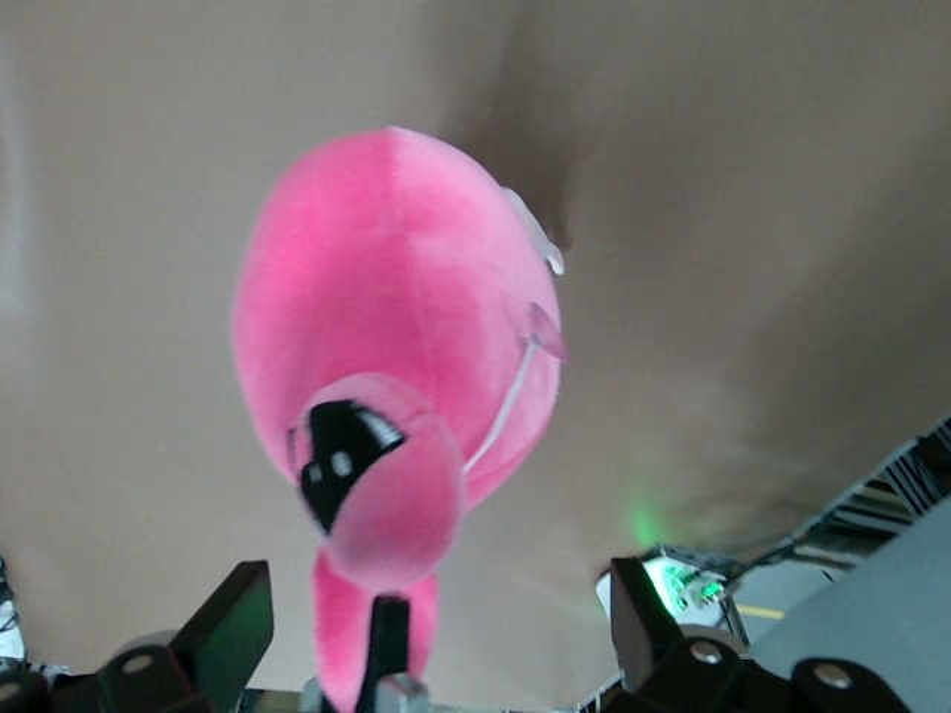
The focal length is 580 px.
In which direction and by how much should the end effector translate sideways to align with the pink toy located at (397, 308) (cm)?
2.5 centimeters left.
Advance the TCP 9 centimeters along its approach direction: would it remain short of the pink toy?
Yes.
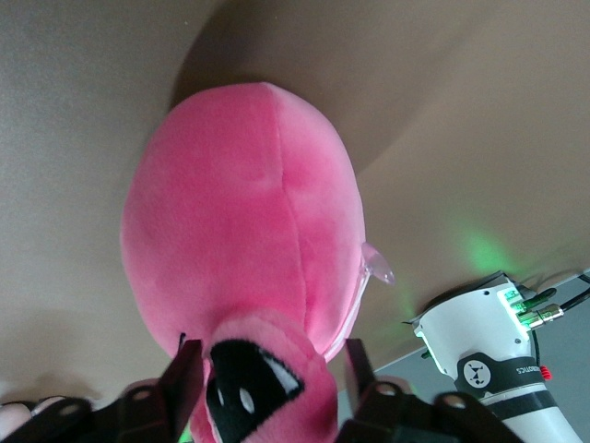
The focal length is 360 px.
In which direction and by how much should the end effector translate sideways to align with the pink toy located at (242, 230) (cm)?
1.2 centimeters left.
